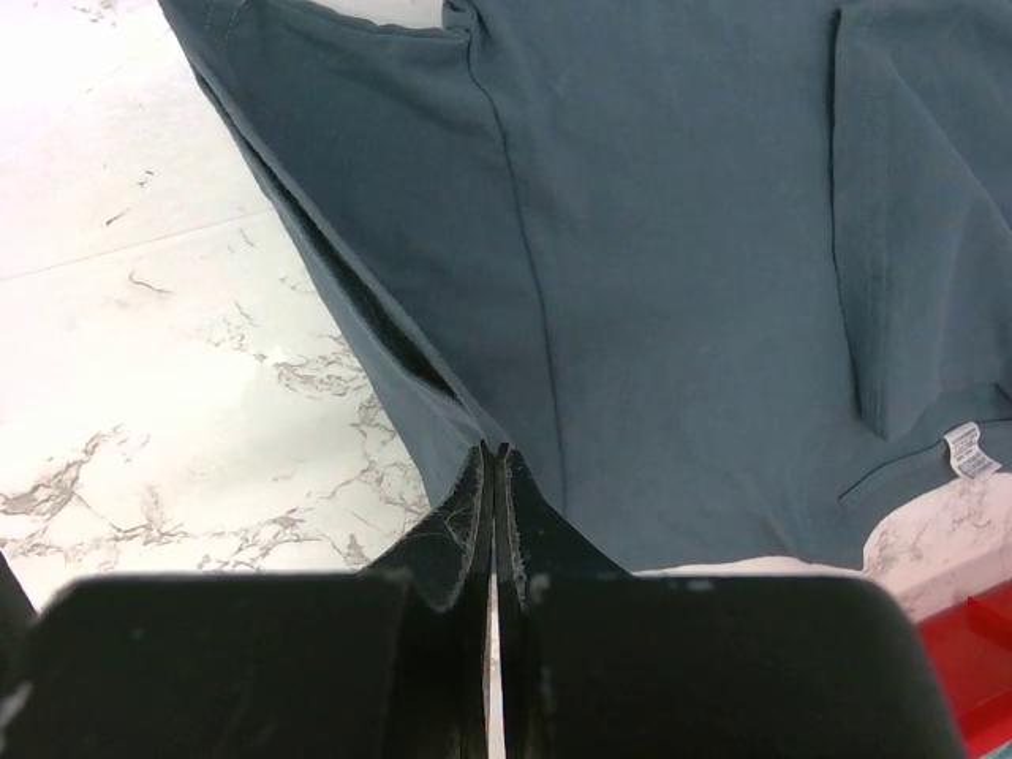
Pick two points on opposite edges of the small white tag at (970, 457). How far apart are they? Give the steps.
Physical size ≈ 3.0 cm
Endpoints: (954, 429), (982, 476)
Apparent size = √((982 - 954)² + (476 - 429)²) = 55 px
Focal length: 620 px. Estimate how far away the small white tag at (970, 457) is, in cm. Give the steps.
Depth = focal length × physical size / apparent size = 620 × 3.0 / 55 = 33.8 cm
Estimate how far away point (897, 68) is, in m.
0.254
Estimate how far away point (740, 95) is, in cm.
24.8
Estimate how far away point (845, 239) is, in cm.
27.4
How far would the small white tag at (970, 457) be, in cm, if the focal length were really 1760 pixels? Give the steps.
Depth = focal length × physical size / apparent size = 1760 × 3.0 / 55 = 96.0 cm
